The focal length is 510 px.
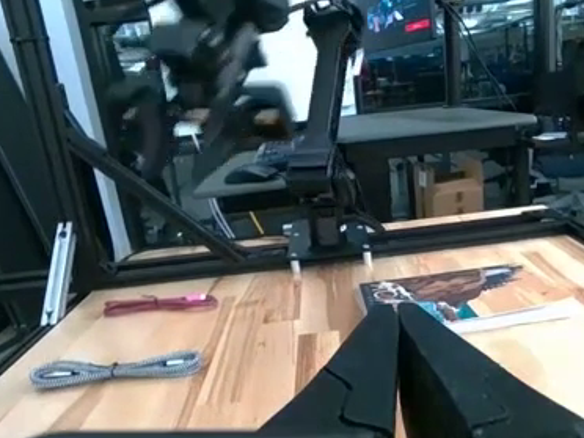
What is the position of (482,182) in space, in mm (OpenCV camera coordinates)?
(1184, -225, 3056)

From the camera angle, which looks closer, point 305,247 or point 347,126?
point 305,247

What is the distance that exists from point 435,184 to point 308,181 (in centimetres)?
252.5

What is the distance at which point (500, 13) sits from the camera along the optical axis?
11.063 feet

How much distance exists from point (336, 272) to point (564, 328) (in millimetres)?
315

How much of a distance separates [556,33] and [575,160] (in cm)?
94.8

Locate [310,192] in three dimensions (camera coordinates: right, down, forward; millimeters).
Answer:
(28, -38, 732)

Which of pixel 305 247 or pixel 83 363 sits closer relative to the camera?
pixel 83 363

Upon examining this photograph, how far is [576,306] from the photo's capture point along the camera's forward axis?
50.8 centimetres

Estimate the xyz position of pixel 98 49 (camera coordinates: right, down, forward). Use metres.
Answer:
(-1.293, -1.144, 3.649)

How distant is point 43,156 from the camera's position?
740mm

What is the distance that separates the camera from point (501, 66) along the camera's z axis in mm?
3434

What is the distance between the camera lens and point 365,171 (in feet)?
3.703

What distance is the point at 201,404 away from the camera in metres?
0.451

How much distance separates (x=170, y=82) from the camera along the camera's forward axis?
19.84 inches

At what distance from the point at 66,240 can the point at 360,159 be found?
60.3 centimetres

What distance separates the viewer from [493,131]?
3.518 feet

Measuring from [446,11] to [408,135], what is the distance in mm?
522

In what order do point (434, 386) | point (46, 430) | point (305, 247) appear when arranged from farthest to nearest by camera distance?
point (305, 247), point (46, 430), point (434, 386)

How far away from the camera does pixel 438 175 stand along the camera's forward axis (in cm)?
311.9

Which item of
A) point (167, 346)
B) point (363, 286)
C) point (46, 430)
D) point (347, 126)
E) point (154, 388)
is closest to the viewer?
point (46, 430)

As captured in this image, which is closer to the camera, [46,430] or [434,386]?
[434,386]

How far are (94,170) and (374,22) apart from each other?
2.879ft
